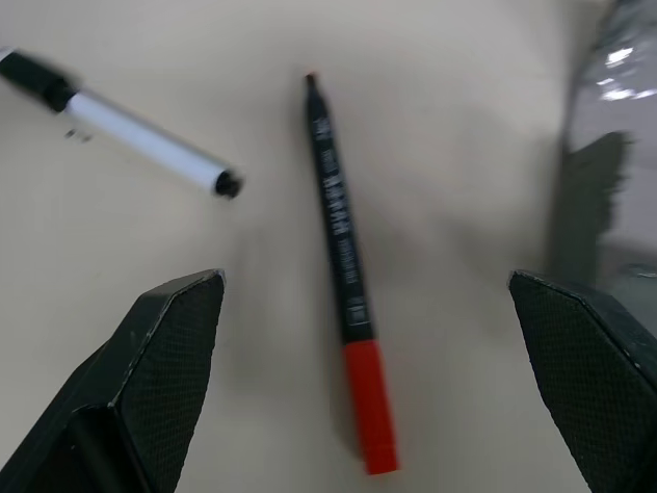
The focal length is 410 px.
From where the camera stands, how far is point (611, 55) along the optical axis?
0.154 metres

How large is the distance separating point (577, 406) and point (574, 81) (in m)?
0.135

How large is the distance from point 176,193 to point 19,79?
75mm

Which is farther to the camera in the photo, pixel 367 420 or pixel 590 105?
pixel 590 105

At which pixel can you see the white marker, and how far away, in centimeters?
[142, 141], 14.7 centimeters

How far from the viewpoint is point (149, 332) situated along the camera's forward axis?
65 mm

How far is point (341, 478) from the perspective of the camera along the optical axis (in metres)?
0.111

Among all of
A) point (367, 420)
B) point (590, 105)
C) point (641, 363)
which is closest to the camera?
point (641, 363)

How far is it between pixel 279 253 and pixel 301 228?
0.011m

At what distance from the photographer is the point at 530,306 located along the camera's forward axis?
0.092 meters

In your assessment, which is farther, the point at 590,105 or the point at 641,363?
the point at 590,105

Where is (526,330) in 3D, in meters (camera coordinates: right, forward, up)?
(0.046, 0.094, -0.019)

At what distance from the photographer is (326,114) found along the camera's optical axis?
14.3 centimetres

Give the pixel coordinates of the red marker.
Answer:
(340, 257)

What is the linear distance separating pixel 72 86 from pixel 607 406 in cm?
18.5

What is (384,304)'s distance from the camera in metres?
0.129

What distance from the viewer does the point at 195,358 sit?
8.2 centimetres

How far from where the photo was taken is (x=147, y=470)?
0.198 ft

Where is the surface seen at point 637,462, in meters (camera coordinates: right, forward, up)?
(0.046, 0.060, -0.032)
